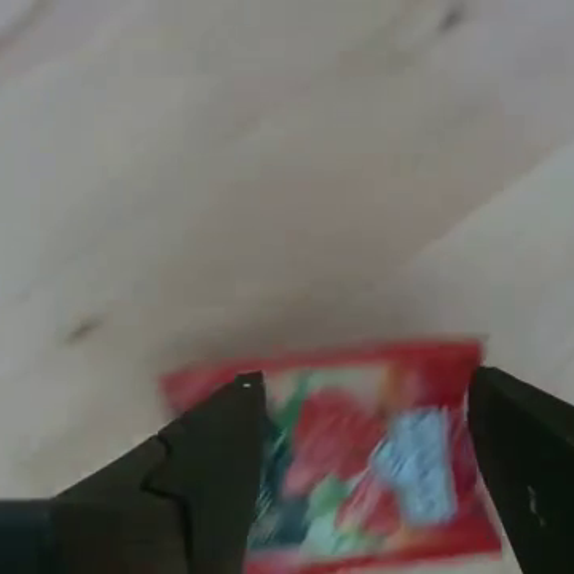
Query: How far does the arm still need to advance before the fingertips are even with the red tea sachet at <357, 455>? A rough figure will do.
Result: 1 cm
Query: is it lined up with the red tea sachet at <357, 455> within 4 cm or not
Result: yes
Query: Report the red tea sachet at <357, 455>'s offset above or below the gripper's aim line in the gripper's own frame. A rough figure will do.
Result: down: 3 cm
